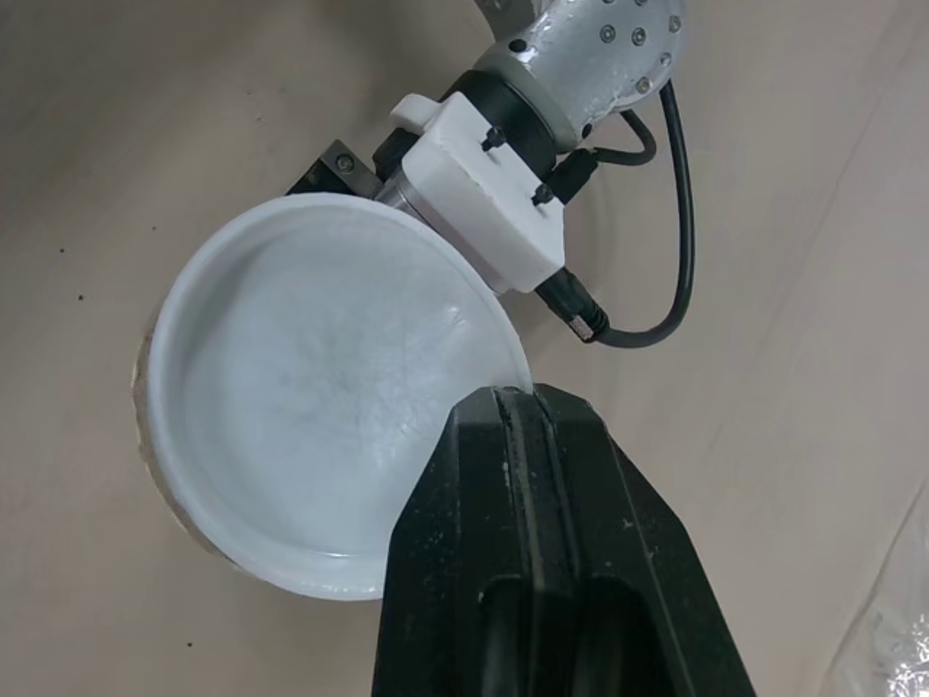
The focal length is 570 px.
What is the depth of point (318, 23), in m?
0.243
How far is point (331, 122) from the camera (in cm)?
24.5
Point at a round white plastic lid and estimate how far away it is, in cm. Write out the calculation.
Location: (324, 333)
Opposite edges: (206, 536), (429, 229)
Span in pixels = √((429 − 206)² + (536 − 229)²) = 379 px
Actual span ≈ 6.2 cm
Depth = focal length × actual span ÷ span in pixels = 570 × 6.2 ÷ 379 = 9.3 cm
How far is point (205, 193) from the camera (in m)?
0.224
